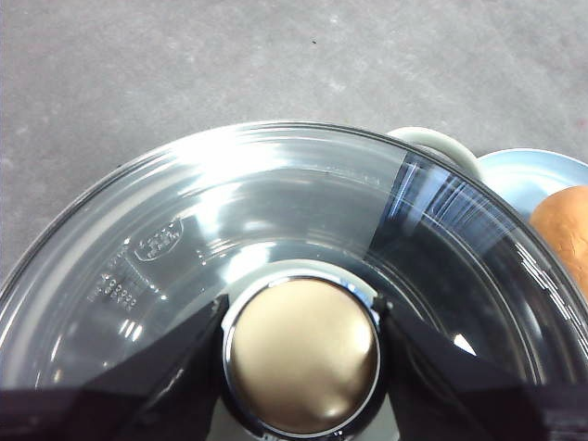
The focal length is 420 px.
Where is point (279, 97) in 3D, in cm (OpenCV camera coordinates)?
(-1.3, -11.5, 39.3)

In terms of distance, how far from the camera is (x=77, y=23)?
418 millimetres

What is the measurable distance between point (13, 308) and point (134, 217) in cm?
5.4

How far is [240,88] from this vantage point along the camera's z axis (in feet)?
1.293

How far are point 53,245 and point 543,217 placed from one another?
320 millimetres

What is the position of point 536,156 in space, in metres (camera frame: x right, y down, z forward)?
(0.211, -0.056, 0.365)

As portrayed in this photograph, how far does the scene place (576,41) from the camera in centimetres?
45.2

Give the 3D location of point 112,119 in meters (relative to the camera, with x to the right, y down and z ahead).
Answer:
(-0.157, -0.088, 0.371)

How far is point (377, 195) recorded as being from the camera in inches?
7.42

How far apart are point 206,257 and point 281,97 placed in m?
0.239

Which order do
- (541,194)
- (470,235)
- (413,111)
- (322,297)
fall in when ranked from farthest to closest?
(413,111), (541,194), (470,235), (322,297)

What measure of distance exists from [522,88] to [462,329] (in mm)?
332

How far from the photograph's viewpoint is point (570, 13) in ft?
1.547

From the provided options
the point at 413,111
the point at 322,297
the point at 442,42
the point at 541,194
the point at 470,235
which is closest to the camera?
the point at 322,297

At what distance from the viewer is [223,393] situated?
10.5 centimetres

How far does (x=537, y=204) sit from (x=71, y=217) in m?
0.351

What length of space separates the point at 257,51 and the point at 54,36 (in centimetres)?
19.4

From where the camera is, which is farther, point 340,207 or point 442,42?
point 442,42

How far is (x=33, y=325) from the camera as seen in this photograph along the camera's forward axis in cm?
16.0

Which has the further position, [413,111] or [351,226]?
[413,111]

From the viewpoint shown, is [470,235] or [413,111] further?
[413,111]

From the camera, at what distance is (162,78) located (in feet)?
1.290

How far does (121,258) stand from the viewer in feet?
0.584
